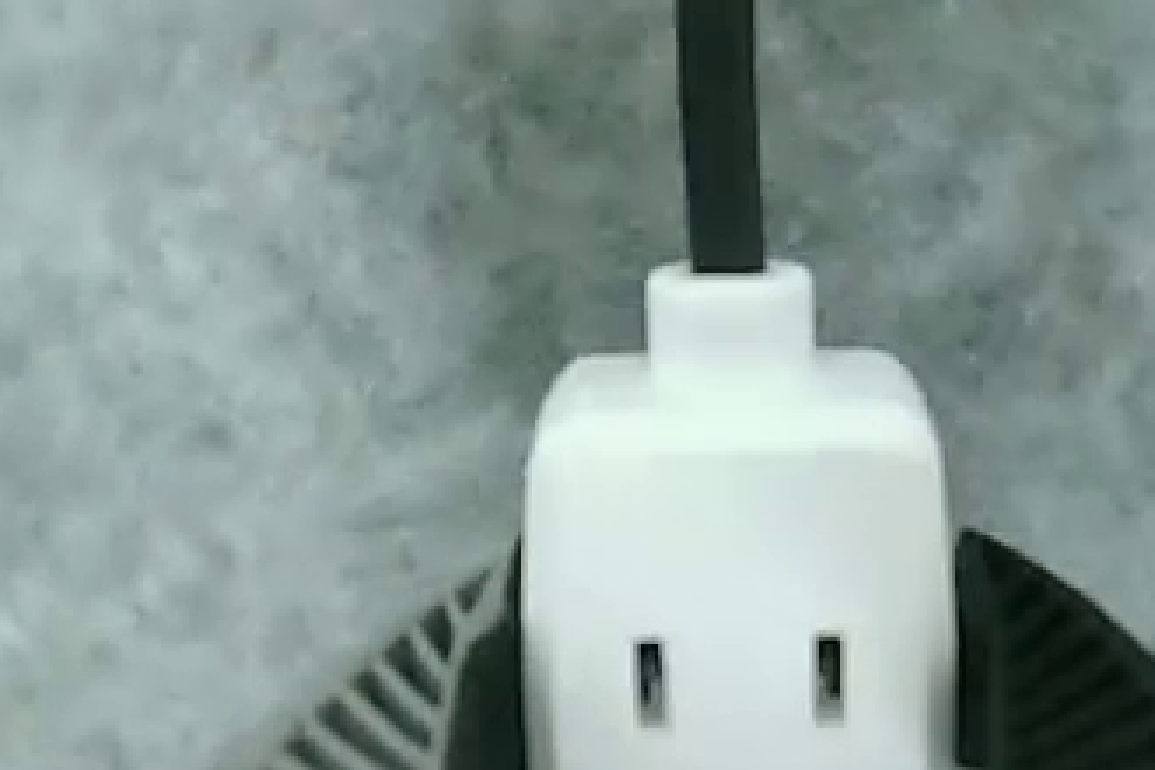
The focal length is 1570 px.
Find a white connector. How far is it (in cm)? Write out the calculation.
Location: (740, 544)
Edge pixels: (528, 668), (955, 659)
Span in pixels = √((955 - 528)² + (668 - 659)²) = 427 px
Real span ≈ 3.0 cm
Depth = focal length × real span / span in pixels = 1570 × 3.0 / 427 = 11.0 cm
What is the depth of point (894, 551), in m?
0.111
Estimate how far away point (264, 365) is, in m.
0.144
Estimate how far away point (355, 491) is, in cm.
14.6
